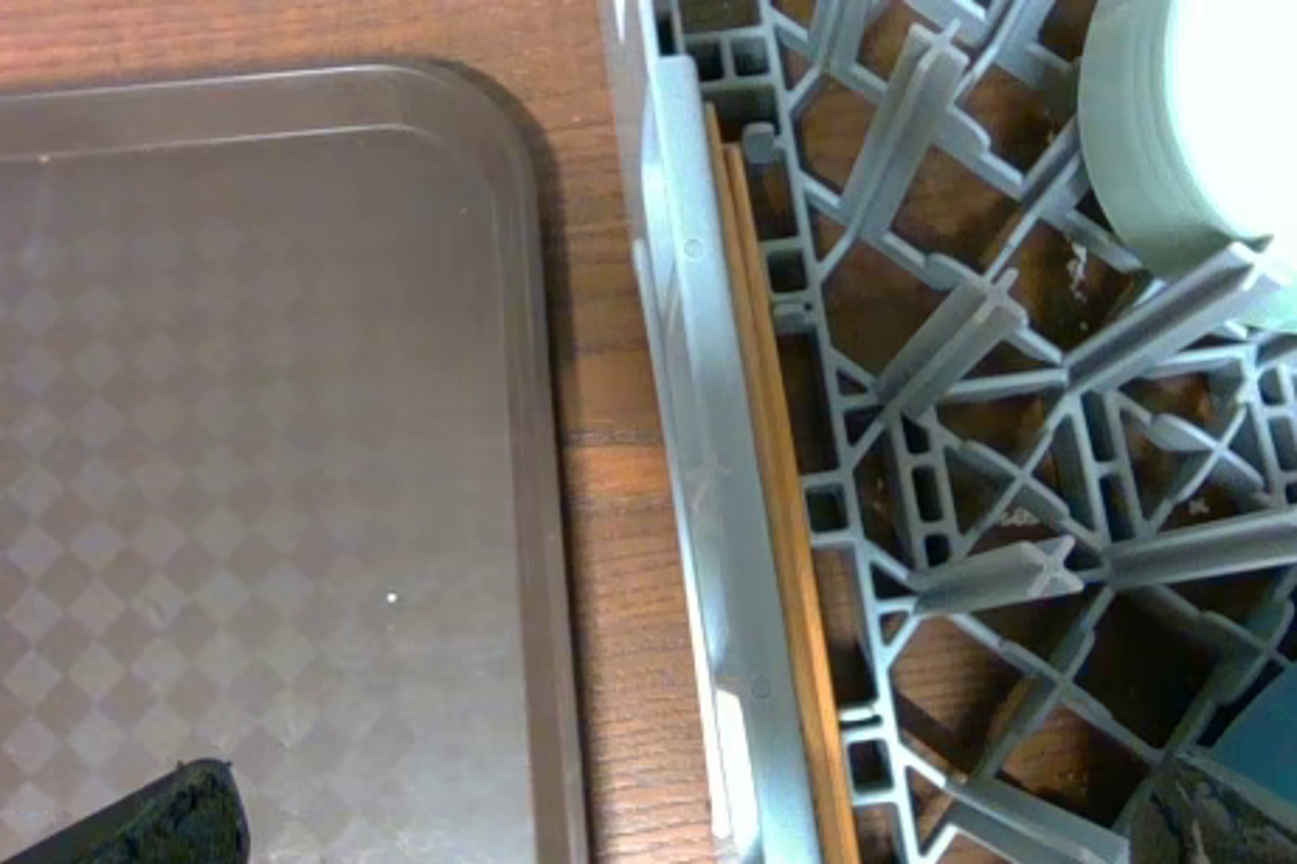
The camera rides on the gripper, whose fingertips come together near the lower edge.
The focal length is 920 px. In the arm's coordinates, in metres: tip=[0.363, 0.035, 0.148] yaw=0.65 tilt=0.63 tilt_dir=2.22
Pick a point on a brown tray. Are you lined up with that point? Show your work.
Brown tray: at (173, 468)
Where the gripper would land, going straight down: (677, 745)
Error right in the picture: about -0.145 m
Error up in the picture: about 0.075 m
Picture right, in the arm's axes = (cos(yaw), sin(yaw)) = (cos(0.65), sin(0.65)) = (0.796, 0.605)
Picture up, in the arm's axes = (-sin(yaw), cos(yaw)) = (-0.605, 0.796)
Move = error right * picture right + error up * picture up = -0.145 * (0.796, 0.605) + 0.075 * (-0.605, 0.796) = (-0.161, -0.028) m
Goal = tip + move = (0.363, 0.035) + (-0.161, -0.028) = (0.202, 0.007) m
Distance to move = sqrt((-0.161)^2 + (-0.028)^2) = 0.163 m
Lined up (within 0.02 m)? 0.163 >= 0.02, so no
